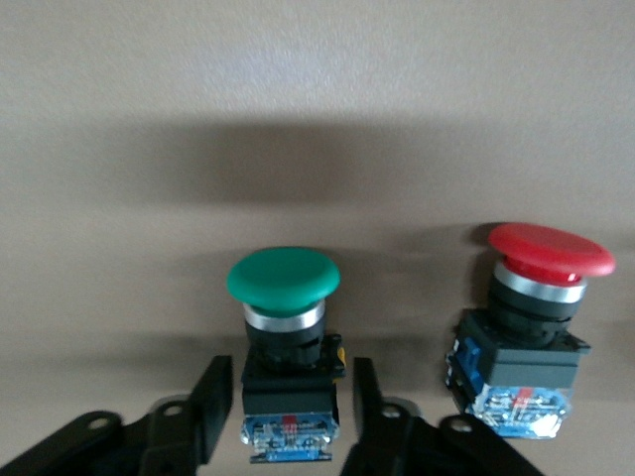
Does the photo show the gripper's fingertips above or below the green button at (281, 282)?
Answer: below
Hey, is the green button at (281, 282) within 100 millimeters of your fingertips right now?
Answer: yes
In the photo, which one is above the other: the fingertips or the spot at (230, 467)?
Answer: the fingertips
